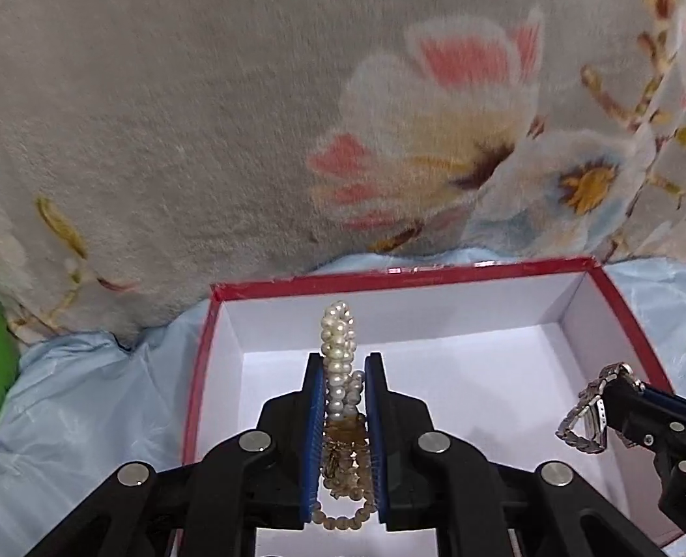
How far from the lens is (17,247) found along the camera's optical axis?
0.918 ft

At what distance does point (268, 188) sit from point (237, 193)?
2.4 centimetres

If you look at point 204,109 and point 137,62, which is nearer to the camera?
point 137,62

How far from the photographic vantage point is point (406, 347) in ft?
1.16

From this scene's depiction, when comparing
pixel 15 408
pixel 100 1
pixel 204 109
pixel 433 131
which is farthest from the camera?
pixel 15 408

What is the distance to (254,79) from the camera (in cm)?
22.4

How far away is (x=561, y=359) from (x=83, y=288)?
1.510ft

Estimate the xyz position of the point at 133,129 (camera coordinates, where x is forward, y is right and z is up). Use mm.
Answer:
(233, -143, 100)

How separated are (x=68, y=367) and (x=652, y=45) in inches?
24.47

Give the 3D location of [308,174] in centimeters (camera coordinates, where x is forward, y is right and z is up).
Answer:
(28.5, -2.5, 7.6)

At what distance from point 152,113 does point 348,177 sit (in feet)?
0.49

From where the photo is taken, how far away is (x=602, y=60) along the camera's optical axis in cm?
22.8

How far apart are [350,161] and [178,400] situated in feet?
0.79

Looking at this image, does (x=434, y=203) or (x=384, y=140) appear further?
(x=434, y=203)

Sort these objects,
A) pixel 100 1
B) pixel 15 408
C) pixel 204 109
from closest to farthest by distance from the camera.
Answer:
1. pixel 100 1
2. pixel 204 109
3. pixel 15 408

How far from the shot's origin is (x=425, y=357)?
0.35 metres

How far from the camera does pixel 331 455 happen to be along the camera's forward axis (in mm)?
113

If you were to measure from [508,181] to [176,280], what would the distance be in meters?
0.31

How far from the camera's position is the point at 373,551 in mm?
230

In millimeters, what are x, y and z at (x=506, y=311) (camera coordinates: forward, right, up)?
(341, 148, -31)

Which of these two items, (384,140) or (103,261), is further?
(103,261)

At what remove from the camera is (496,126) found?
270 millimetres

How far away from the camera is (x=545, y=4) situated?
7.68 inches
